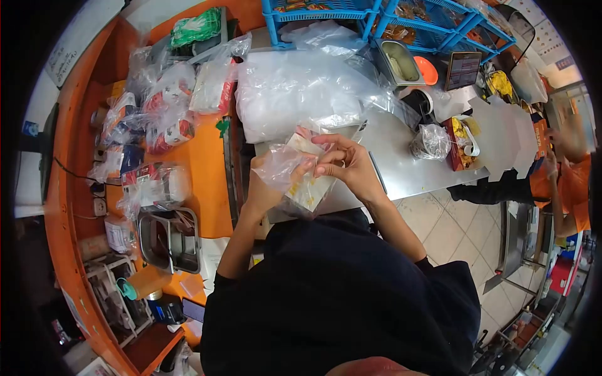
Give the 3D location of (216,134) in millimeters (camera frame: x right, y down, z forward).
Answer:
(-283, -183, 506)

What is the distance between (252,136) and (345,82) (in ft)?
0.989

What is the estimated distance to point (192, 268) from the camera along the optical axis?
0.561m

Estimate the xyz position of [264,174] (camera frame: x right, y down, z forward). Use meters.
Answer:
(-0.058, -0.026, 0.237)

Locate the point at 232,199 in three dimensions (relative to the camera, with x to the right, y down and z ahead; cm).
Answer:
(-22.3, 1.2, 51.8)

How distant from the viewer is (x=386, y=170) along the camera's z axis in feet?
1.784

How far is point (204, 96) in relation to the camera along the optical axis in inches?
16.94

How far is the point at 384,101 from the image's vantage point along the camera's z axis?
48.9 cm

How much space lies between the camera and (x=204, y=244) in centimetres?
52.5

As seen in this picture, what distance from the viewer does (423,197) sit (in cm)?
137.0

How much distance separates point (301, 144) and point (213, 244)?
412 millimetres

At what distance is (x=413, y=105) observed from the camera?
45.6 cm

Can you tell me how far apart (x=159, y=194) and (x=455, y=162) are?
88.9 centimetres

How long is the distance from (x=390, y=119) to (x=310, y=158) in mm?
386

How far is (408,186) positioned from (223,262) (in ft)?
1.708

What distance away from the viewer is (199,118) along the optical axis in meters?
0.491

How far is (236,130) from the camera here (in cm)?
56.0

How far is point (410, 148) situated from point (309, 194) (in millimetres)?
359

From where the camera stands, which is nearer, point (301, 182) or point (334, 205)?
point (301, 182)
